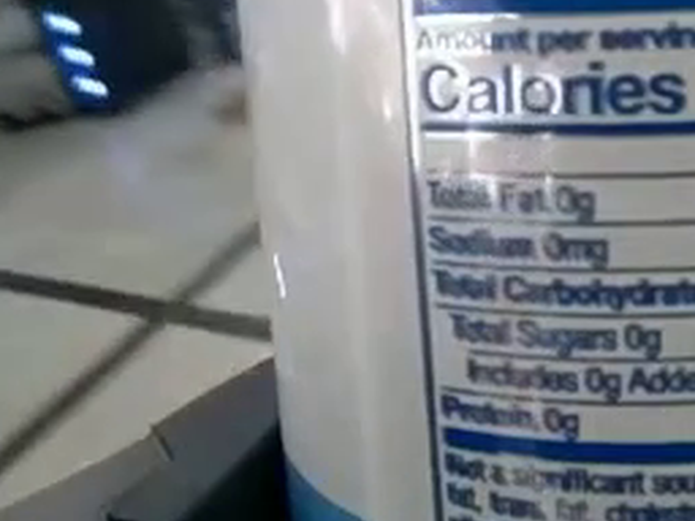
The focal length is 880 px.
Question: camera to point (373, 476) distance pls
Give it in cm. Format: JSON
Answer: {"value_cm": 6.6}

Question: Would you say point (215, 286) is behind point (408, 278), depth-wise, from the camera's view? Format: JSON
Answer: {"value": true}

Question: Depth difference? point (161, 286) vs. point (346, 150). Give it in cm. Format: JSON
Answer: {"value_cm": 256.1}

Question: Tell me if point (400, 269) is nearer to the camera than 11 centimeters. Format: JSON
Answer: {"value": true}

